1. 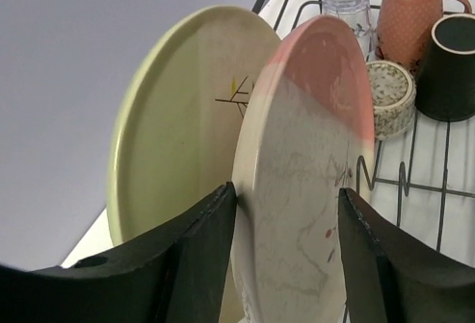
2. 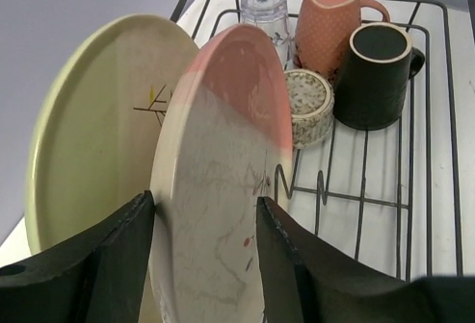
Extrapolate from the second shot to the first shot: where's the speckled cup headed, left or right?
Right.
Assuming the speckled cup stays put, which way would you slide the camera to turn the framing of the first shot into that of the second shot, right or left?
Right.
